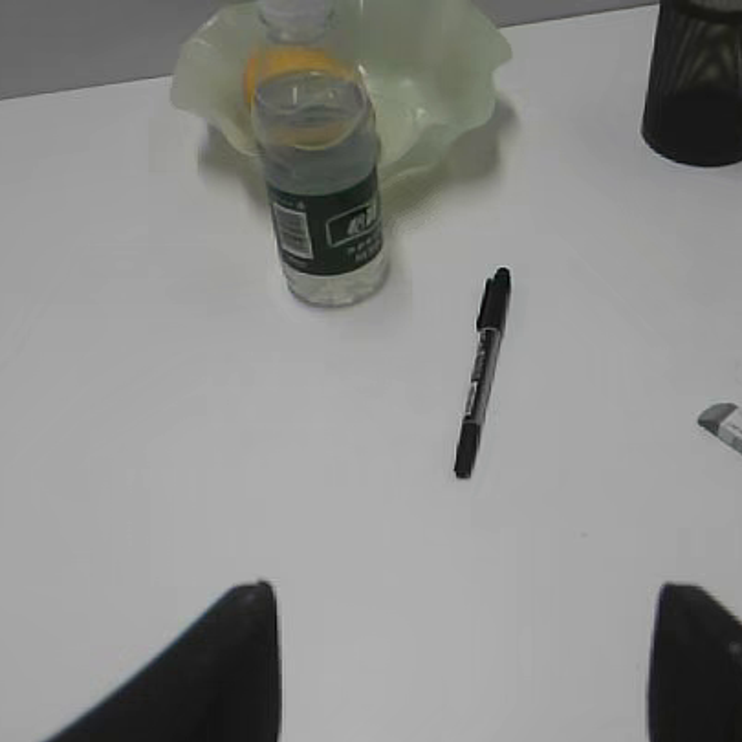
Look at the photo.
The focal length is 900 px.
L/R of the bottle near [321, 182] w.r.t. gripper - Left
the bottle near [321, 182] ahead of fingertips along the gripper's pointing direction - 34.9 centimeters
